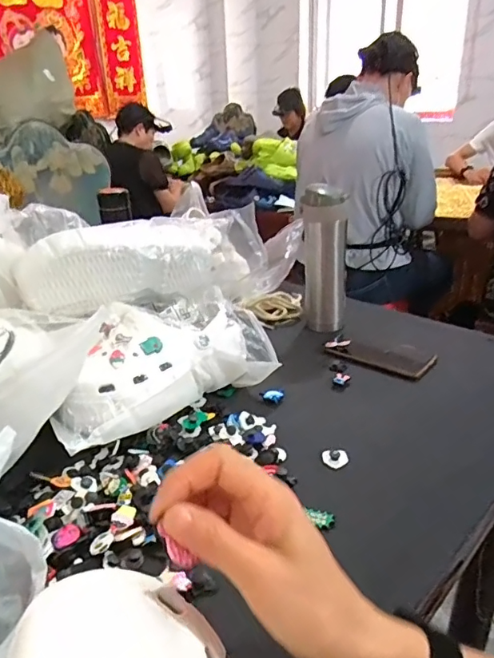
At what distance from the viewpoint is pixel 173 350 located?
0.597 meters

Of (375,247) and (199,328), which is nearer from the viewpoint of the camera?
(199,328)

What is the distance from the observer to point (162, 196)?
2348mm

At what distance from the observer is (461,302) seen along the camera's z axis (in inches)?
67.81

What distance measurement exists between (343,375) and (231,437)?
0.190 meters

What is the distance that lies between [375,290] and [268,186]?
97.3 cm

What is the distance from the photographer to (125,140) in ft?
7.505

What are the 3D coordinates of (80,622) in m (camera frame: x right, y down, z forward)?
(-0.085, 0.150, 0.254)

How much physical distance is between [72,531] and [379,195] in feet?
4.066

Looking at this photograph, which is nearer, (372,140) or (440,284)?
(372,140)

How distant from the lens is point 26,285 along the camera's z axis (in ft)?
2.111

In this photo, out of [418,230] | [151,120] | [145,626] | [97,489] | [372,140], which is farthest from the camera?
[151,120]

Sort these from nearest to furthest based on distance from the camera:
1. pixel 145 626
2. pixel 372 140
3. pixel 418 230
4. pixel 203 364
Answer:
pixel 145 626 → pixel 203 364 → pixel 372 140 → pixel 418 230

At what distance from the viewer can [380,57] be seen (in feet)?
4.633

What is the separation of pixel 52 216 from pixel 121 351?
0.198 meters

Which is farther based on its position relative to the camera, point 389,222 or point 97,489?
point 389,222

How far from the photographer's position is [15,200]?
109.7 cm

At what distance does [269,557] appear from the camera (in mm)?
248

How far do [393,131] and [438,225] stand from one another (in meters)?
0.635

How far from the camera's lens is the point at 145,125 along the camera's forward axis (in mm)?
2323

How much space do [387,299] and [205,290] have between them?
2.990 feet

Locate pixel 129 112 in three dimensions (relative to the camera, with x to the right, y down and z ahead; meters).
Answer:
(-0.538, -0.997, 2.287)

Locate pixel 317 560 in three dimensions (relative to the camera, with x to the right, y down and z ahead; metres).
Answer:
(0.037, 0.121, 0.259)
